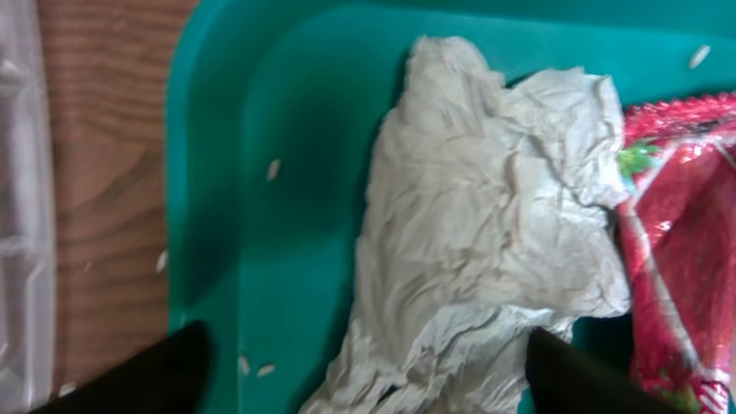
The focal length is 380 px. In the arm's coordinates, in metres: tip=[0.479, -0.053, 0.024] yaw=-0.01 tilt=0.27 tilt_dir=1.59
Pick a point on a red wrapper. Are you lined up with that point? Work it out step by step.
Red wrapper: pixel (679, 155)
Going straight down, the gripper lands at: (365, 331)
Gap right in the picture ≈ 0.079 m
Gap up in the picture ≈ 0.047 m
Picture right, in the arm's axes = (cos(yaw), sin(yaw)) = (cos(-0.01), sin(-0.01)) = (1.000, -0.010)
Picture up, in the arm's axes = (-sin(yaw), cos(yaw)) = (0.010, 1.000)
Move = gap right × picture right + gap up × picture up = 0.079 × (1.000, -0.010) + 0.047 × (0.010, 1.000) = (0.079, 0.046) m
Goal = tip + move = (0.479, -0.053) + (0.079, 0.046) = (0.558, -0.007) m
Distance to move = √(0.079² + 0.046²) = 0.091 m
Lined up (within 0.02 m)? 0.091 ≥ 0.02, so no
